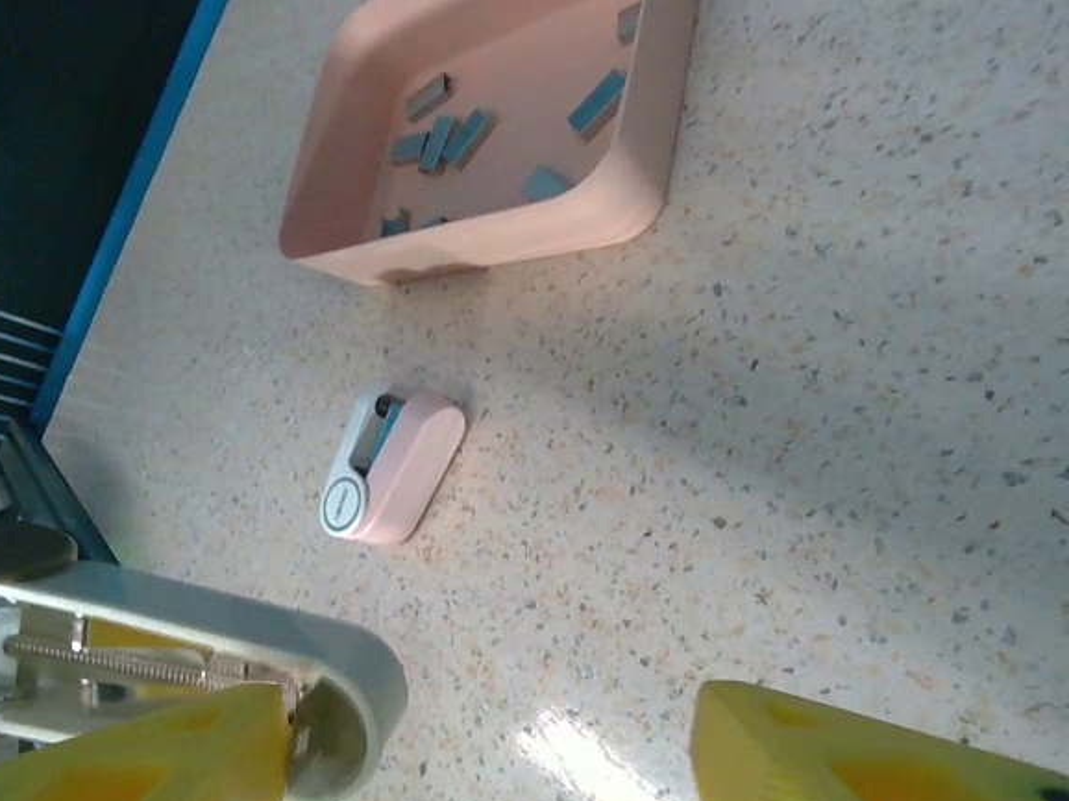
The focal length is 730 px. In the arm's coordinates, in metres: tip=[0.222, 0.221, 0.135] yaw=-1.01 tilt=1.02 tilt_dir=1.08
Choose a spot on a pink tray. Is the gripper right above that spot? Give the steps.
Pink tray: pixel (496, 232)
Going straight down, the gripper lands at: (798, 722)
Offset right in the image ~ -0.066 m
Offset up in the image ~ 0.161 m
Image right, in the arm's axes = (cos(yaw), sin(yaw)) = (cos(-1.01), sin(-1.01)) = (0.532, -0.847)
Image up, in the arm's axes = (-sin(yaw), cos(yaw)) = (0.847, 0.532)
Move = offset right * image right + offset up * image up = -0.066 * (0.532, -0.847) + 0.161 * (0.847, 0.532) = (0.101, 0.142) m
Target = tip + move = (0.222, 0.221) + (0.101, 0.142) = (0.323, 0.363) m
Length of the move = sqrt(0.101**2 + 0.142**2) = 0.174 m
Lined up (within 0.02 m)? 0.174 >= 0.02, so no
